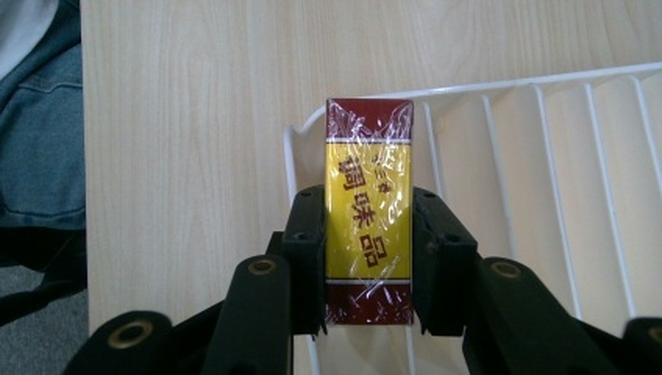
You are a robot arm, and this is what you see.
Determine whether the surface at column 575, row 233 is located at a distance greater than 330 mm from the camera.
Answer:
No
Say the depth of the surface at column 298, row 253.
Answer:
76 mm
How far is the surface at column 135, row 267 from where the picture was taken?
Answer:
209 mm
Quick one: depth of the surface at column 167, row 228?
Answer:
211 mm
